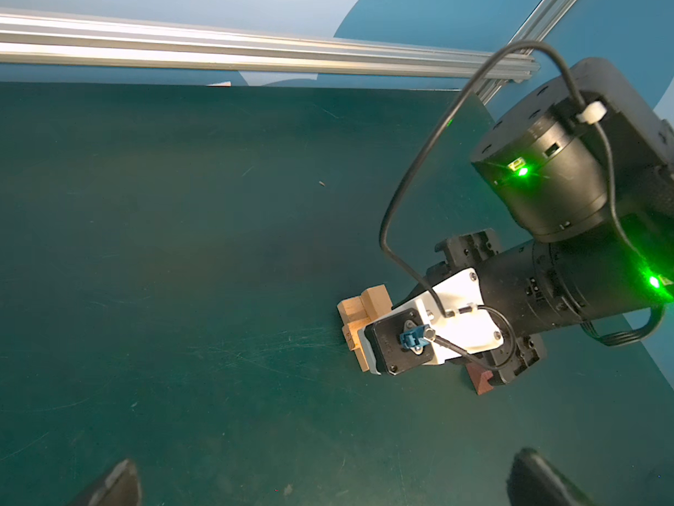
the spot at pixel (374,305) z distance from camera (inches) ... 15.5
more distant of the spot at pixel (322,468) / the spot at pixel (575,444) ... spot at pixel (575,444)
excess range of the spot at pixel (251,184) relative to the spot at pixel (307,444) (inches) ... 4.0
